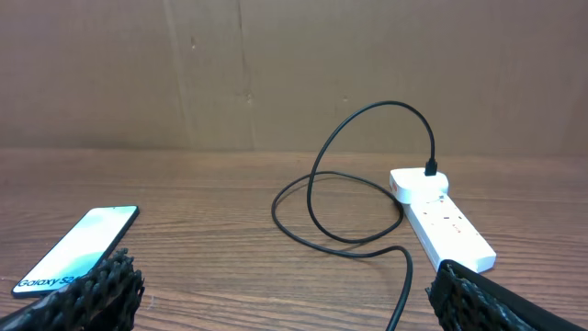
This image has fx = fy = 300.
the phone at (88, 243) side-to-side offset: 26 cm to the left
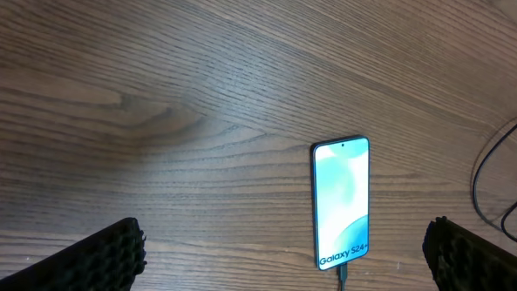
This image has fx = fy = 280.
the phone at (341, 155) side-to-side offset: 7 cm to the right
